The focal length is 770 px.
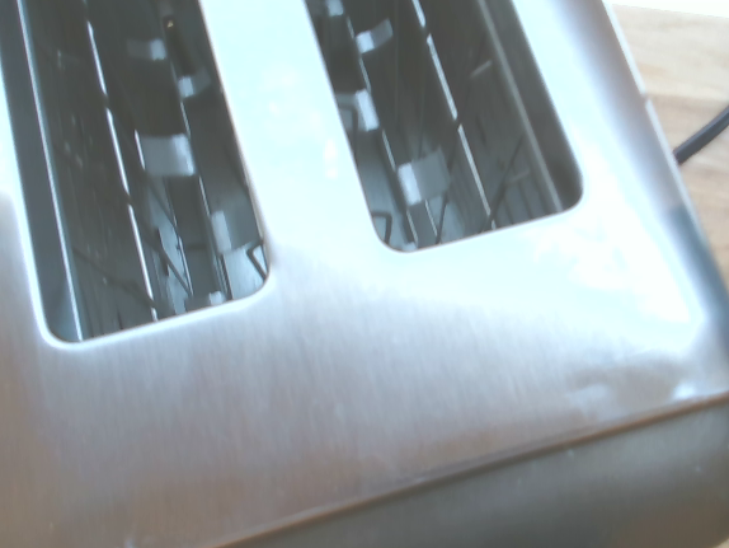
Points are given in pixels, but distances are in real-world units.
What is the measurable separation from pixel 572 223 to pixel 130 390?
0.271 feet

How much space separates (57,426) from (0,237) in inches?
1.42

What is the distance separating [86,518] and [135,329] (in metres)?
0.031

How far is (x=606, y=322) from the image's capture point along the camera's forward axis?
134 mm

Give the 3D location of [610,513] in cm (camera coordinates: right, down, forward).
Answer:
(4.1, 4.0, 13.0)

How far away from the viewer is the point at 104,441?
130mm

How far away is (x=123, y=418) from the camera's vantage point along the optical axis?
13.1cm

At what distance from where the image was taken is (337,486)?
12.7 cm

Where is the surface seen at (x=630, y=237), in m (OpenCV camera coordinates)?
(0.047, -0.007, 0.138)

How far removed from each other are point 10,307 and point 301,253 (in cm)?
5.1

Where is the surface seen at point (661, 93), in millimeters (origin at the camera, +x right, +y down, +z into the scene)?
(131, -80, 343)

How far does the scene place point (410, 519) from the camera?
5.02 inches

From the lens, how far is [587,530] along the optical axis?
0.130 meters

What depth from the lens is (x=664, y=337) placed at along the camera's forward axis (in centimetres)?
13.3

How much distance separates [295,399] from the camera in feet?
0.429

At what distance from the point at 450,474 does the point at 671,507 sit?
0.038m

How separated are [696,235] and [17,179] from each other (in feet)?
0.406

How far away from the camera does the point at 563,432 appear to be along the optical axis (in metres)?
0.129
